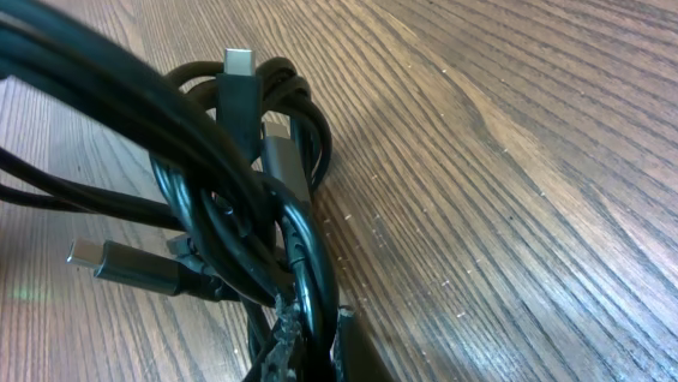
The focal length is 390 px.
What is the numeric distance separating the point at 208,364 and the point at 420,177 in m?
0.132

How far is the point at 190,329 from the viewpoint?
0.196m

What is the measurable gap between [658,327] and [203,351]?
179mm

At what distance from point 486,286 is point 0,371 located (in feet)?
0.975

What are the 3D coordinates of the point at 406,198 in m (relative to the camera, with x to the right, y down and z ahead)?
(0.030, 0.003, 0.175)

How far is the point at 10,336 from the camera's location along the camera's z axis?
25.5 cm

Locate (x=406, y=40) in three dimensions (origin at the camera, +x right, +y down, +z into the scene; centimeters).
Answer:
(3.7, -8.4, 21.4)

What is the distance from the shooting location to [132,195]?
0.261 meters

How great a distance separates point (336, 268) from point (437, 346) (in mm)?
53

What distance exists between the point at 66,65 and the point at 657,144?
0.585 ft

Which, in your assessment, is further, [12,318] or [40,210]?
[40,210]

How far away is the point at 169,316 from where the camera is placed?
20.5 cm

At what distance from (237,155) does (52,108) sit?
401 mm

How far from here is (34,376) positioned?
230 mm

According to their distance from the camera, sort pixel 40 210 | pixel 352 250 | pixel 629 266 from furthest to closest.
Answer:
pixel 40 210 > pixel 352 250 > pixel 629 266

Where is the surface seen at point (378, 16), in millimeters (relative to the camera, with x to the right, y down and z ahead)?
(24, -105, 232)

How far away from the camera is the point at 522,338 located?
0.136 metres

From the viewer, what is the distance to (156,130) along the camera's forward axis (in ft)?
0.226

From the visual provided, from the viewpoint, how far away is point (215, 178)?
0.270ft

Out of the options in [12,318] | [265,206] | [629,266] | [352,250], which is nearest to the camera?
[265,206]

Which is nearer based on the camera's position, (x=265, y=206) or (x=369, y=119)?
(x=265, y=206)

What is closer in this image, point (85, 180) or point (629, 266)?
point (629, 266)

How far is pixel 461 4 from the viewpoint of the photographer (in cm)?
20.8
